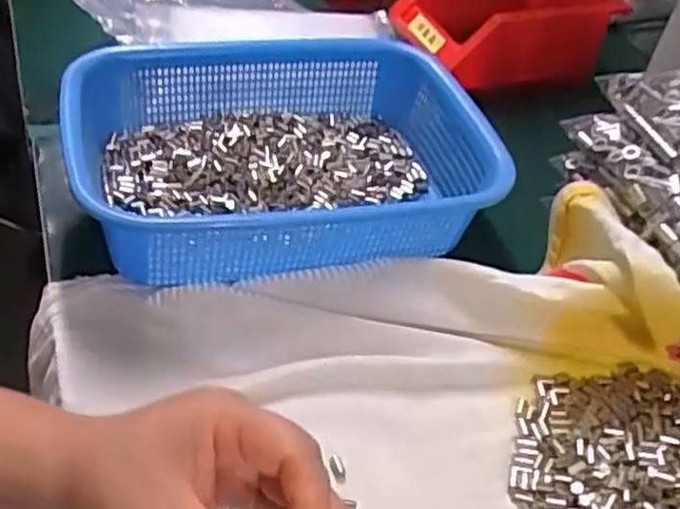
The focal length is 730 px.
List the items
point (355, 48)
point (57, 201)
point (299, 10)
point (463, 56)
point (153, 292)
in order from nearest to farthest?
point (153, 292), point (57, 201), point (355, 48), point (463, 56), point (299, 10)

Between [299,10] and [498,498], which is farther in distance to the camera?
[299,10]

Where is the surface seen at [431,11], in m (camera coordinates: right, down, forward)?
(0.094, -0.252, 0.761)

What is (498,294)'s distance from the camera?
0.451m

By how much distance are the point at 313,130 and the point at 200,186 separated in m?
0.109

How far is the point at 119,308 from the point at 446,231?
21.4 cm

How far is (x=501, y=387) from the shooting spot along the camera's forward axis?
0.449m

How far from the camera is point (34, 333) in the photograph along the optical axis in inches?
17.30

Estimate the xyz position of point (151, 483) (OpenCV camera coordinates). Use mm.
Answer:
(-66, 80, 251)

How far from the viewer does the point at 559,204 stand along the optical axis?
482 millimetres

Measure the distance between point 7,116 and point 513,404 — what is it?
0.941 meters

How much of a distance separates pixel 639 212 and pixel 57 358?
1.198 ft

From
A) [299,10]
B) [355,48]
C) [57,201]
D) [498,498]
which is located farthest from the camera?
[299,10]

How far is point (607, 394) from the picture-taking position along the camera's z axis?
45.2 centimetres

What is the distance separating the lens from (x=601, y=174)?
1.655 ft

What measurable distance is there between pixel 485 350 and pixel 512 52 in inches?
12.96

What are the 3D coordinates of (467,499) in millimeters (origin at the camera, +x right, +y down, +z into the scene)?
(68, 131, 395)

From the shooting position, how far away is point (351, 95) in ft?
1.956

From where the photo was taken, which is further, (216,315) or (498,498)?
(216,315)

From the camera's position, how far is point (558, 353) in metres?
0.473

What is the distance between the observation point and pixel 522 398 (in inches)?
17.52

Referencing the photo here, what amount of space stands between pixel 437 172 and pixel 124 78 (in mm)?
253

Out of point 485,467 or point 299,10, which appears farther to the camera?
point 299,10
